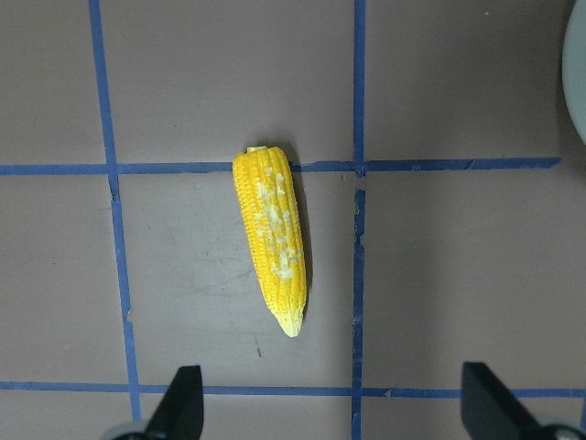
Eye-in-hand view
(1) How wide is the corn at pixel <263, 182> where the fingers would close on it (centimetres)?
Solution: 4.8 cm, roughly.
